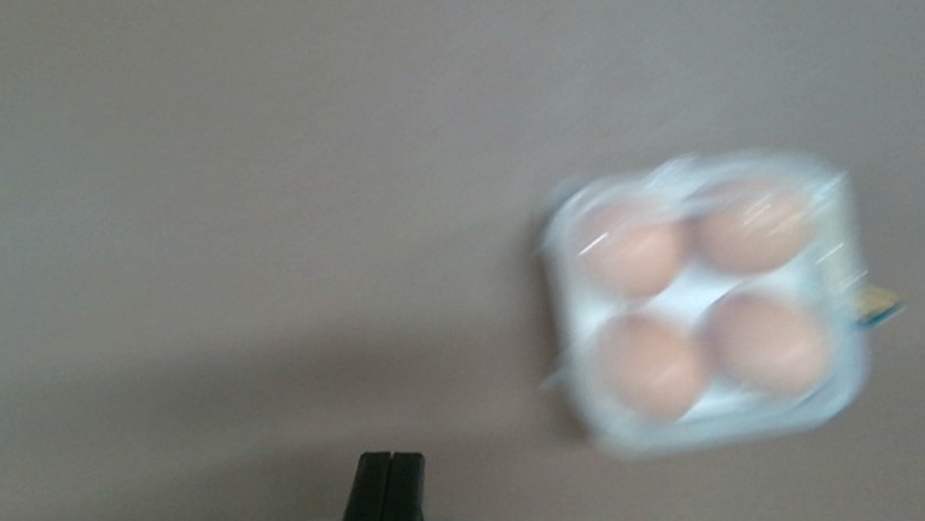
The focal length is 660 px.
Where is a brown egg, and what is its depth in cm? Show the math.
Position in the image: (772, 345)
Opposite edges: (751, 385), (783, 300)
Apparent span = sqrt((783 - 751)**2 + (385 - 300)**2) = 91 px
Physical span ~ 3.3 cm
Distance = focal length * physical span / apparent span = 660 * 3.3 / 91 = 23.9 cm
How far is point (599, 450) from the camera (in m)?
0.29
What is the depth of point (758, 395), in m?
0.24
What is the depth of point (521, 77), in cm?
28.7
